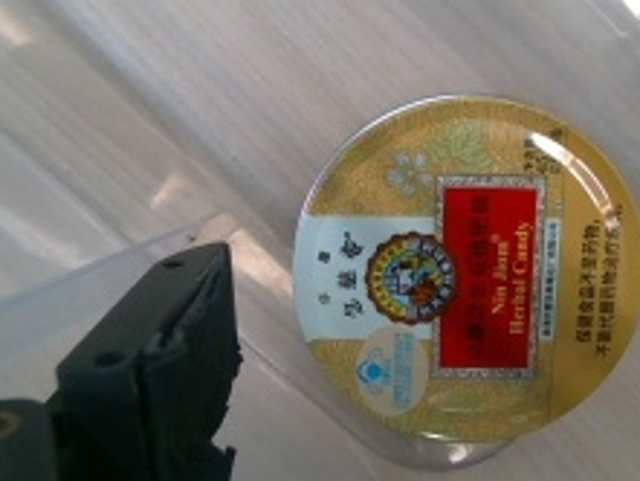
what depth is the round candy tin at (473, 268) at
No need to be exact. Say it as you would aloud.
Twelve centimetres.
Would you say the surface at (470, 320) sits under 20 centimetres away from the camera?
Yes.
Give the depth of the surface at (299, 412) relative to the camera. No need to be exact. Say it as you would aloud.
Sixteen centimetres.
